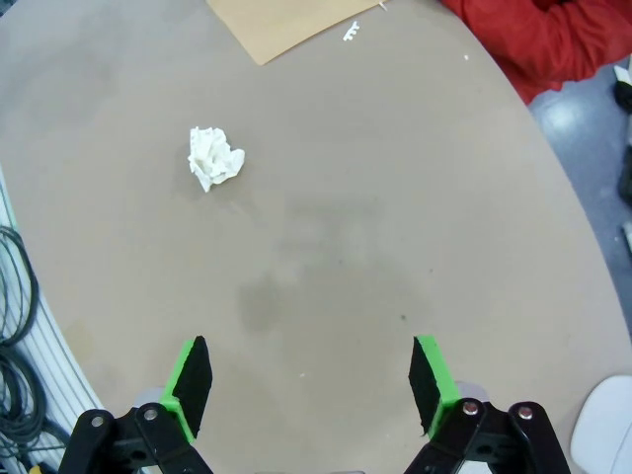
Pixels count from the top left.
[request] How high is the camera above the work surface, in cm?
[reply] roughly 33.9 cm
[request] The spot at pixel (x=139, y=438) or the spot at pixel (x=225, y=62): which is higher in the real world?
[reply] the spot at pixel (x=139, y=438)
